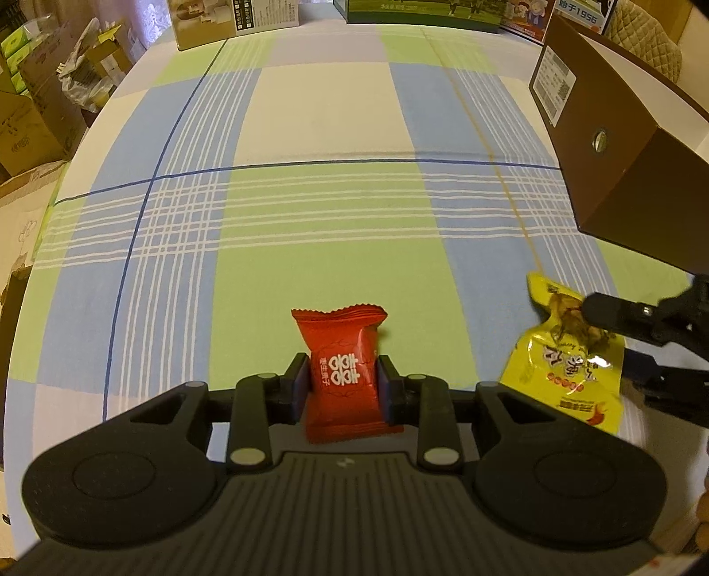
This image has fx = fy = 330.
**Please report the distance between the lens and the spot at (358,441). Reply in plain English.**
The camera sees the spot at (358,441) at a depth of 14.7 cm.

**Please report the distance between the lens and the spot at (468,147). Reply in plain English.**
The camera sees the spot at (468,147) at a depth of 25.9 cm.

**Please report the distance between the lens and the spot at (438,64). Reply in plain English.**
The camera sees the spot at (438,64) at a depth of 33.0 cm.

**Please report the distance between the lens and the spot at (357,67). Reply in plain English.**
The camera sees the spot at (357,67) at a depth of 31.5 cm.

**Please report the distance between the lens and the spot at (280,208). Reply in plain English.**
The camera sees the spot at (280,208) at a depth of 22.1 cm.

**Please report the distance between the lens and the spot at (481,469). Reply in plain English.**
The camera sees the spot at (481,469) at a depth of 5.4 cm.

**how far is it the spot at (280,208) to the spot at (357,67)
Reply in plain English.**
A straight line from the spot at (280,208) to the spot at (357,67) would be 22.0 cm long.

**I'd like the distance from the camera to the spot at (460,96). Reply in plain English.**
Along the camera's viewing axis, the spot at (460,96) is 29.8 cm out.

